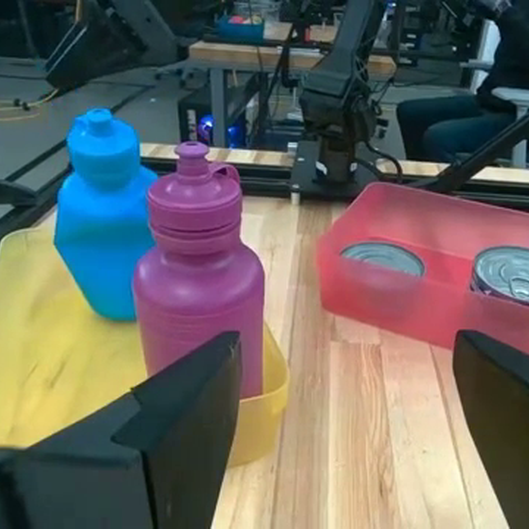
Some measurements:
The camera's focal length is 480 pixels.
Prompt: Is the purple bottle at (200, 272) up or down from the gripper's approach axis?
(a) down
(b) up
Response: a

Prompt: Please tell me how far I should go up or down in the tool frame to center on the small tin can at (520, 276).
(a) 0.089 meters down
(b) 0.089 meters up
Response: a

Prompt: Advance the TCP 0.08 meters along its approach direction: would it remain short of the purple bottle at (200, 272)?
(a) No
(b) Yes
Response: b

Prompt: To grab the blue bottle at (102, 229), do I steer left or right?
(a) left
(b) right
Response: a

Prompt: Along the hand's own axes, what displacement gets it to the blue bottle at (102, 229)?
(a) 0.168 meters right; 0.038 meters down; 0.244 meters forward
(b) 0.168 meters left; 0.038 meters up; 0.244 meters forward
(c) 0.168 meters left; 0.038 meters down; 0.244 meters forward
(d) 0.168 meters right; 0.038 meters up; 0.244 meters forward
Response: c

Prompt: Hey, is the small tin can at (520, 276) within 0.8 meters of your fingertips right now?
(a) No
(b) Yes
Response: b

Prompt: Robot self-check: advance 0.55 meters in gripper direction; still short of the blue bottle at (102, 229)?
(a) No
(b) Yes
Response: a

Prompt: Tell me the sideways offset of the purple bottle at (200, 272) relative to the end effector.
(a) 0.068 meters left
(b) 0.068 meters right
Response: a

